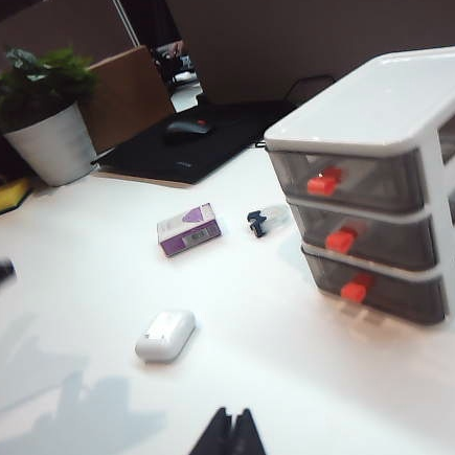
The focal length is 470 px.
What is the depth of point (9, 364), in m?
0.500
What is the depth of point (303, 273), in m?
0.474
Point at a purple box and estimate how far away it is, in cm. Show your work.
Position in the image: (191, 228)
Opposite edges: (159, 241), (215, 218)
Size in the image = sqrt((215 - 159)^2 + (241 - 218)^2) = 61 px
Real size ≈ 7.3 cm
Depth = focal length * real size / size in the image = 470 * 7.3 / 61 = 56.2 cm
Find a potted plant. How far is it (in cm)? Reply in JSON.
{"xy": [26, 103], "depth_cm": 90.8}
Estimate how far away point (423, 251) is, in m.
0.325
